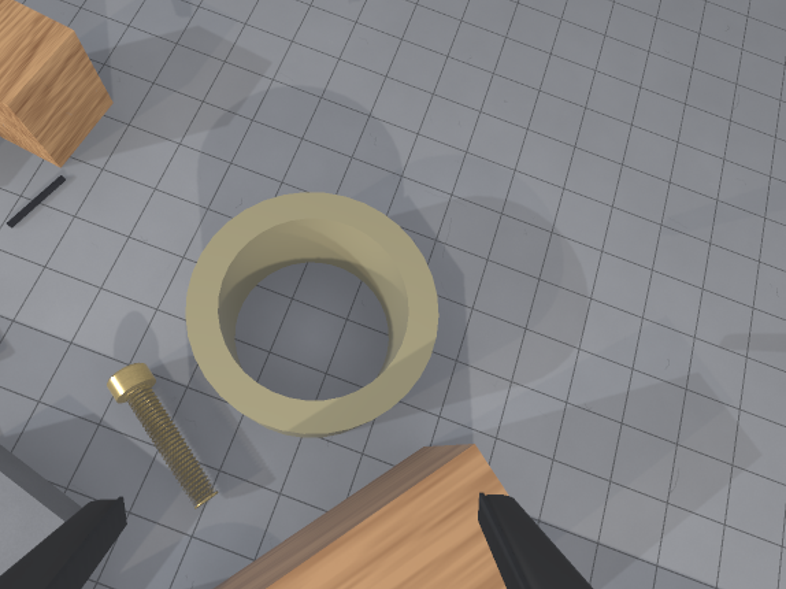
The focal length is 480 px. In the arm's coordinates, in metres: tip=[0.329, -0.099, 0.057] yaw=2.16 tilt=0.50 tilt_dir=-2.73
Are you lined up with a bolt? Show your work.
Bolt: pixel (160, 429)
Where the gripper would land: (303, 477)
Gap right in the picture ≈ -0.062 m
Gap up in the picture ≈ 0.021 m
Picture right, in the arm's axes = (cos(yaw), sin(yaw)) = (cos(2.16), sin(2.16)) = (-0.556, 0.831)
Picture up, in the arm's axes = (-sin(yaw), cos(yaw)) = (-0.831, -0.556)
Move = gap right × picture right + gap up × picture up = -0.062 × (-0.556, 0.831) + 0.021 × (-0.831, -0.556) = (0.017, -0.063) m
Target = tip + move = (0.329, -0.099) + (0.017, -0.063) = (0.346, -0.162) m
Length of the move = √(0.017² + (-0.063)²) = 0.065 m
Lined up (within 0.02 m)? 0.065 ≥ 0.02, so no
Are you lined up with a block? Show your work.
Block: pixel (367, 573)
Where the gripper would land: (303, 477)
Gap right in the picture ≈ 0.020 m
Gap up in the picture ≈ -0.026 m
Picture right, in the arm's axes = (cos(yaw), sin(yaw)) = (cos(2.16), sin(2.16)) = (-0.556, 0.831)
Picture up, in the arm's axes = (-sin(yaw), cos(yaw)) = (-0.831, -0.556)
Move = gap right × picture right + gap up × picture up = 0.020 × (-0.556, 0.831) + (-0.026) × (-0.831, -0.556) = (0.010, 0.031) m
Target = tip + move = (0.329, -0.099) + (0.010, 0.031) = (0.339, -0.068) m
Length of the move = √(0.010² + 0.031²) = 0.033 m
Lined up (within 0.02 m)? 0.033 ≥ 0.02, so no
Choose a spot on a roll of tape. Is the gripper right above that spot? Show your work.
Roll of tape: pixel (311, 241)
Where the gripper would land: (303, 477)
Gap right in the picture ≈ 0.003 m
Gap up in the picture ≈ 0.105 m
Picture right, in the arm's axes = (cos(yaw), sin(yaw)) = (cos(2.16), sin(2.16)) = (-0.556, 0.831)
Picture up, in the arm's axes = (-sin(yaw), cos(yaw)) = (-0.831, -0.556)
Move = gap right × picture right + gap up × picture up = 0.003 × (-0.556, 0.831) + 0.105 × (-0.831, -0.556) = (-0.089, -0.056) m
Target = tip + move = (0.329, -0.099) + (-0.089, -0.056) = (0.240, -0.155) m
Length of the move = √((-0.089)² + (-0.056)²) = 0.105 m
Lined up (within 0.02 m)? 0.105 ≥ 0.02, so no
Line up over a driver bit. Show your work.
Driver bit: pixel (36, 202)
Where the gripper would land: (303, 477)
Gap right in the picture ≈ -0.134 m
Gap up in the picture ≈ 0.134 m
Picture right, in the arm's axes = (cos(yaw), sin(yaw)) = (cos(2.16), sin(2.16)) = (-0.556, 0.831)
Picture up, in the arm's axes = (-sin(yaw), cos(yaw)) = (-0.831, -0.556)
Move = gap right × picture right + gap up × picture up = -0.134 × (-0.556, 0.831) + 0.134 × (-0.831, -0.556) = (-0.037, -0.186) m
Target = tip + move = (0.329, -0.099) + (-0.037, -0.186) = (0.292, -0.285) m
Length of the move = √((-0.037)² + (-0.186)²) = 0.190 m
Lined up already (within 0.02 m)? 0.190 ≥ 0.02, so no
